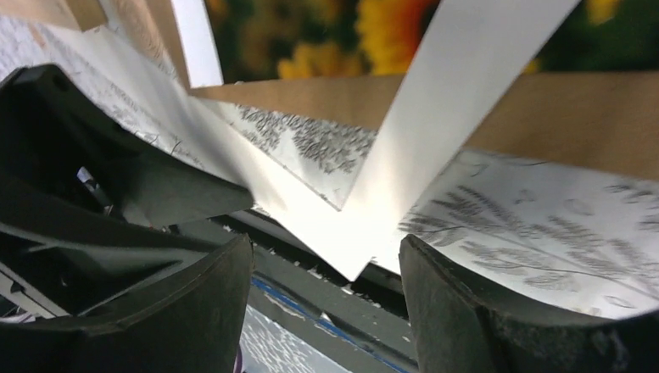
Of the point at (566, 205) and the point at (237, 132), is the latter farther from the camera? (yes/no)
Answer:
Yes
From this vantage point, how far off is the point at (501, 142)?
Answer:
~10.4 centimetres
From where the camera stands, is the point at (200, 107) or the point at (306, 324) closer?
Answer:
The point at (200, 107)
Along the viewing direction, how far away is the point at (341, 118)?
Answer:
~13.8 centimetres
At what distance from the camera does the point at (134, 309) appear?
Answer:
~7.4 centimetres
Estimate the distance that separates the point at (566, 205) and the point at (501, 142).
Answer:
~2.6 centimetres
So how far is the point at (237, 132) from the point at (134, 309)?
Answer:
~12.9 centimetres
